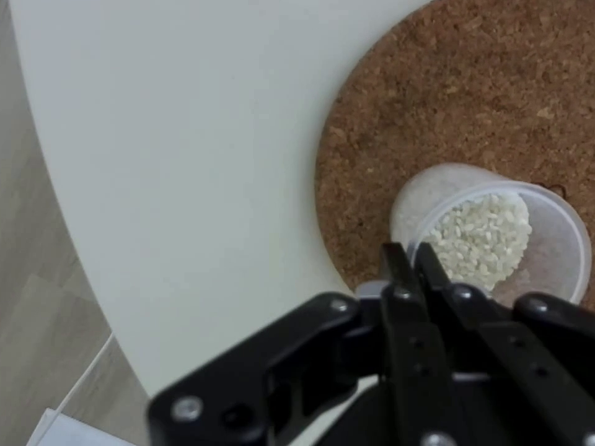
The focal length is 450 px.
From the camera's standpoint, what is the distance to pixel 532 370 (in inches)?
3.40

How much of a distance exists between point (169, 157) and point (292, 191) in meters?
0.062

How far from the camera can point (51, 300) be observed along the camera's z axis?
3.635 feet

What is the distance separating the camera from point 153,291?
0.829 ft

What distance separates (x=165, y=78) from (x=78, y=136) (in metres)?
0.052

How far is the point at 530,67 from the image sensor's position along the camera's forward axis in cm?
20.0

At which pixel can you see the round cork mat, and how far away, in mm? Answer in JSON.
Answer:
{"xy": [510, 92], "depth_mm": 204}

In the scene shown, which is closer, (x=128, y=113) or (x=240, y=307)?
(x=128, y=113)

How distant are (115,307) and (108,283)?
0.59 inches

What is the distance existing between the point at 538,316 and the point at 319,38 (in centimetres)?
15.2

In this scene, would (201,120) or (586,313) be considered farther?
(201,120)

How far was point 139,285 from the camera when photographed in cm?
25.2

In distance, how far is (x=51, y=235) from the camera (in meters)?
1.051

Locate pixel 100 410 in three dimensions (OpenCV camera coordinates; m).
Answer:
(-0.512, 0.490, 1.216)

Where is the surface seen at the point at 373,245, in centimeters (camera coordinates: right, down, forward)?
(3.9, 1.2, 23.3)

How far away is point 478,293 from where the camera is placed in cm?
12.5

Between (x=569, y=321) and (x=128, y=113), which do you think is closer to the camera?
(x=569, y=321)

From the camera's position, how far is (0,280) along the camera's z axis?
1.092 metres

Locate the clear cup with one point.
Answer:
[554, 248]
